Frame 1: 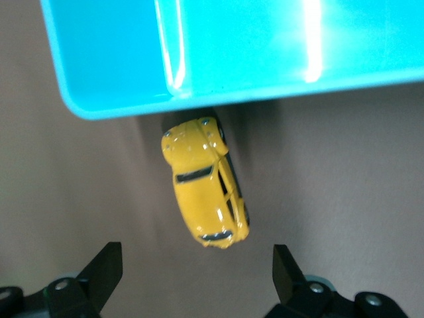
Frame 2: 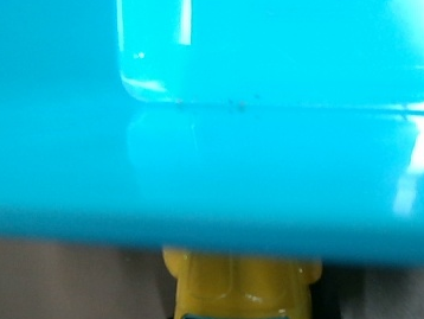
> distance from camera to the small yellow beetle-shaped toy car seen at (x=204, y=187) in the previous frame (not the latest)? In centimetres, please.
18.7 centimetres
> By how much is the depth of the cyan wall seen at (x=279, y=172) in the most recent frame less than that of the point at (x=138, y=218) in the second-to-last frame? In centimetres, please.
9.9 centimetres
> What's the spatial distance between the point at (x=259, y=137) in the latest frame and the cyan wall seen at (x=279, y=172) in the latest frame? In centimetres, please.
1.3 centimetres
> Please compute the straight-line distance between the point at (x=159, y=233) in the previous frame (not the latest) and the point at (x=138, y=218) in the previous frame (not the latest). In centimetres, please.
2.5 centimetres
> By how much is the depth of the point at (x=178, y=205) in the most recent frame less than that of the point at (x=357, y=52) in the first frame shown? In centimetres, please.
2.8 centimetres
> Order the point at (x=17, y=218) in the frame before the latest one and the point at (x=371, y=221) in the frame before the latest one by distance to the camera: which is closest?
The point at (x=371, y=221) in the frame before the latest one
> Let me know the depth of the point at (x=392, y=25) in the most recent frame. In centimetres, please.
13.0 centimetres
